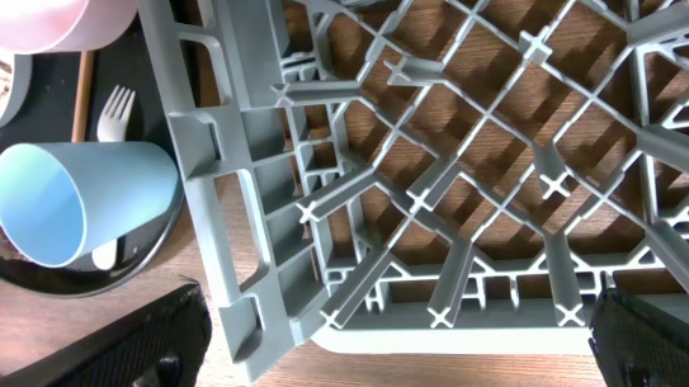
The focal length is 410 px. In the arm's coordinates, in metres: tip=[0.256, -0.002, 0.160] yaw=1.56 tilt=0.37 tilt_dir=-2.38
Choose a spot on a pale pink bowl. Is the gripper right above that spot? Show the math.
Pale pink bowl: at (67, 8)
Going straight down, the gripper lands at: (471, 176)
Gap right in the picture: about -0.301 m
Gap up in the picture: about 0.109 m
Picture right, in the arm's axes = (cos(yaw), sin(yaw)) = (cos(1.56), sin(1.56)) = (0.011, 1.000)
Picture up, in the arm's axes = (-sin(yaw), cos(yaw)) = (-1.000, 0.011)
Move = gap right * picture right + gap up * picture up = -0.301 * (0.011, 1.000) + 0.109 * (-1.000, 0.011) = (-0.112, -0.300) m
Goal = tip + move = (0.256, -0.002) + (-0.112, -0.300) = (0.144, -0.302) m
Length of the move = sqrt((-0.112)^2 + (-0.300)^2) = 0.320 m
Lined up (within 0.02 m)? 0.320 >= 0.02, so no
